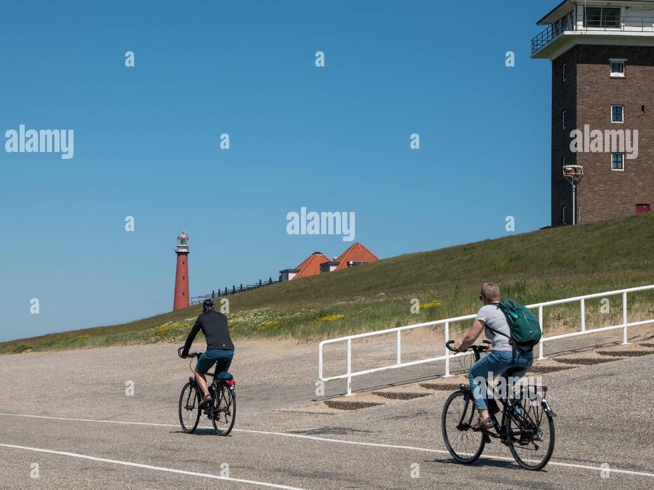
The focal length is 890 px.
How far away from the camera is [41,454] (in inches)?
442

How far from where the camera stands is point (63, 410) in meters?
20.8

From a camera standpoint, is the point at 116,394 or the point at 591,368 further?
the point at 116,394

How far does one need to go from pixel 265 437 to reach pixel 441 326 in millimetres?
14991

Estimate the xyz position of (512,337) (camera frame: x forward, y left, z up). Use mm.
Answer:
(9818, -2044, -1014)

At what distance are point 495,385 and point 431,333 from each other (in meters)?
17.7

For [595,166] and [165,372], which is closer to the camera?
[165,372]

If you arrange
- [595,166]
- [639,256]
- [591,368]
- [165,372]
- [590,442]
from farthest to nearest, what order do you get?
[595,166] > [639,256] > [165,372] > [591,368] > [590,442]

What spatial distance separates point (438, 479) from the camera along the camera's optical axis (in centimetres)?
920

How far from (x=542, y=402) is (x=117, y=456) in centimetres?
515

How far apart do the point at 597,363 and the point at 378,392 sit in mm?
4283

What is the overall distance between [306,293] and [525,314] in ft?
174

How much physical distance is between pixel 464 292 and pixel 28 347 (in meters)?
27.5

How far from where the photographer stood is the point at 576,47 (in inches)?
2466

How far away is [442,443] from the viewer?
1263cm

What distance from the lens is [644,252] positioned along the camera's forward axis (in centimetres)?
4364

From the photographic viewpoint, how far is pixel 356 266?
72443 millimetres

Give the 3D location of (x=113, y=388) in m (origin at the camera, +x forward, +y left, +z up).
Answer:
(25.28, 6.06, -4.08)

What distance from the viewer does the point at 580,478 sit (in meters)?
9.23

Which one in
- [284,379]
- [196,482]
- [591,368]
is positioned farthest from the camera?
[284,379]

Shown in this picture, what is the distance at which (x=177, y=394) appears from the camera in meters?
22.5

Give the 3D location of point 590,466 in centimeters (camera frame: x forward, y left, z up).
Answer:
(1004, -296, -250)

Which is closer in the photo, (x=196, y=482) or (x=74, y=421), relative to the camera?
(x=196, y=482)
